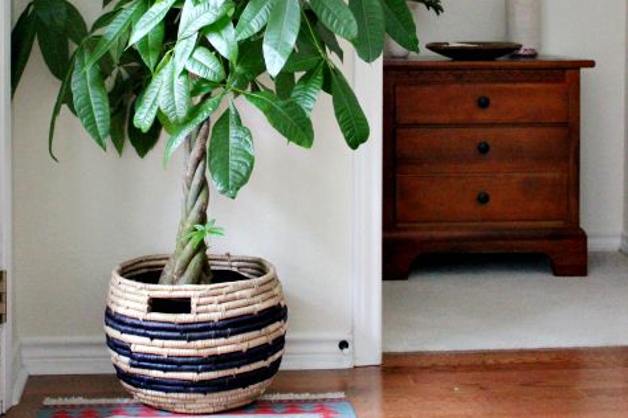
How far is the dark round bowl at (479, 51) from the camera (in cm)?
383.4
